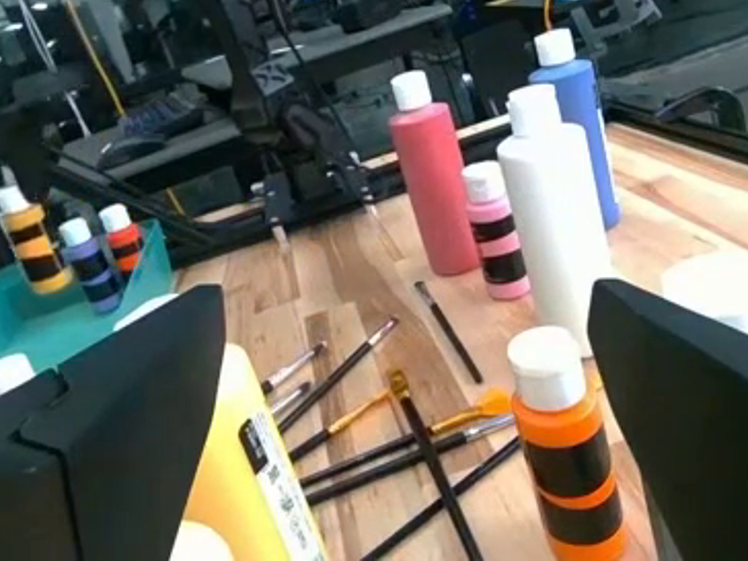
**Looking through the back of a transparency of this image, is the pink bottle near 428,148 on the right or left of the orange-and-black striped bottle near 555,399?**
right

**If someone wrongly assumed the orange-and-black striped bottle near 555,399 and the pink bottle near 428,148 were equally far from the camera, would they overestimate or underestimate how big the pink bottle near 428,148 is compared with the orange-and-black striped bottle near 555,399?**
underestimate

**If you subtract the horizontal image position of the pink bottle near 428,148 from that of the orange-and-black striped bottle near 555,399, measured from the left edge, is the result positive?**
yes

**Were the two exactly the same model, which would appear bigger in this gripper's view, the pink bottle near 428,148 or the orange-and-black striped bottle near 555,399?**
the orange-and-black striped bottle

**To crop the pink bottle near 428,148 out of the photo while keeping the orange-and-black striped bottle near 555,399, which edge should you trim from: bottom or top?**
top

